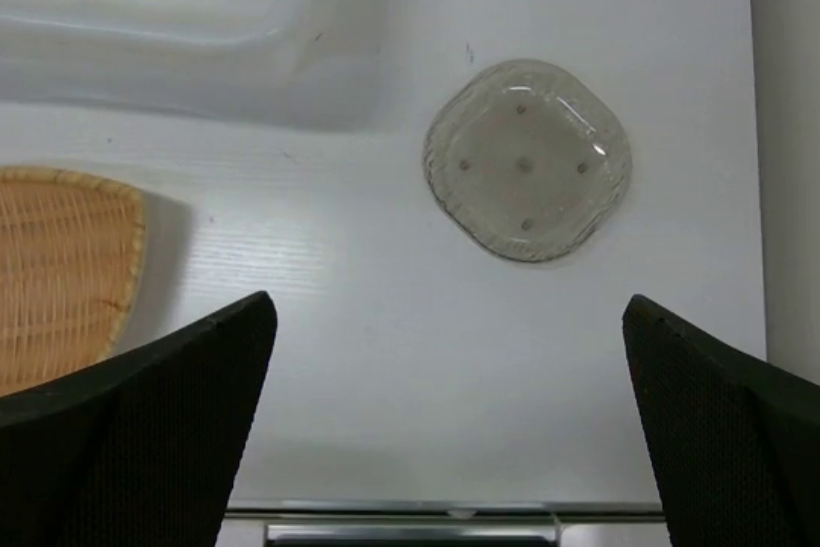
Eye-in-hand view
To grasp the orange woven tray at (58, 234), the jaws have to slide left.
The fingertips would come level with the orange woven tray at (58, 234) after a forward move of 18cm.
